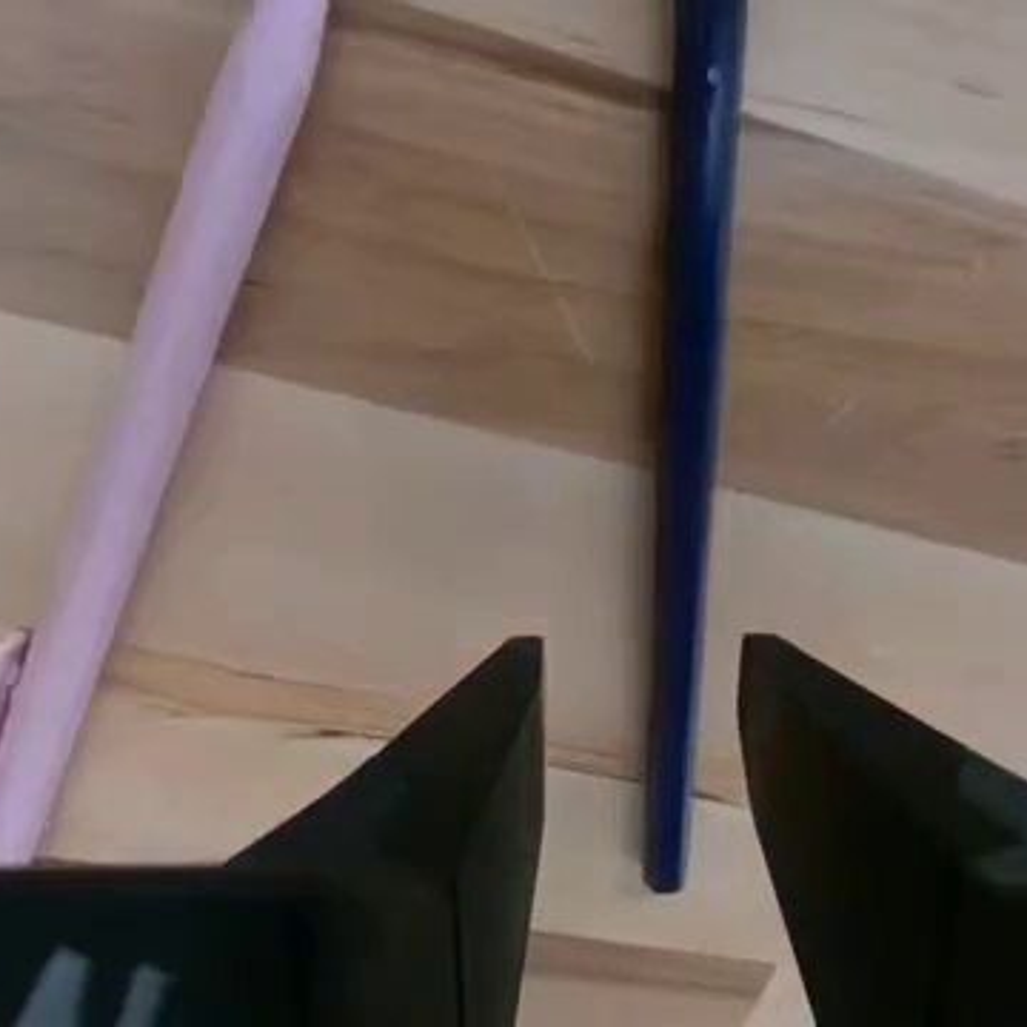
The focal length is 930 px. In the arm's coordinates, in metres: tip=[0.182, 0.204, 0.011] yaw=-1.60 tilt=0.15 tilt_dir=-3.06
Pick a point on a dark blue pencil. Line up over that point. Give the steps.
Dark blue pencil: at (708, 144)
Spot straight below the gripper: (636, 554)
Offset right in the picture ≈ 0.005 m
Offset up in the picture ≈ 0.055 m
Picture right, in the arm's axes = (cos(yaw), sin(yaw)) = (cos(-1.60), sin(-1.60)) = (-0.029, -1.000)
Picture up, in the arm's axes = (-sin(yaw), cos(yaw)) = (1.000, -0.029)
Move = offset right × picture right + offset up × picture up = 0.005 × (-0.029, -1.000) + 0.055 × (1.000, -0.029) = (0.055, -0.007) m
Target = tip + move = (0.182, 0.204) + (0.055, -0.007) = (0.237, 0.197) m
Length of the move = √(0.055² + (-0.007)²) = 0.055 m
Lined up to begin with (within 0.02 m)? 0.055 ≥ 0.02, so no
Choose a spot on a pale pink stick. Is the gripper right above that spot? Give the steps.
Pale pink stick: at (252, 109)
Spot straight below the gripper: (636, 554)
Offset right in the picture ≈ -0.045 m
Offset up in the picture ≈ 0.059 m
Picture right, in the arm's axes = (cos(yaw), sin(yaw)) = (cos(-1.60), sin(-1.60)) = (-0.029, -1.000)
Picture up, in the arm's axes = (-sin(yaw), cos(yaw)) = (1.000, -0.029)
Move = offset right × picture right + offset up × picture up = -0.045 × (-0.029, -1.000) + 0.059 × (1.000, -0.029) = (0.060, 0.043) m
Target = tip + move = (0.182, 0.204) + (0.060, 0.043) = (0.242, 0.247) m
Length of the move = √(0.060² + 0.043²) = 0.074 m
Lined up (within 0.02 m)? 0.074 ≥ 0.02, so no
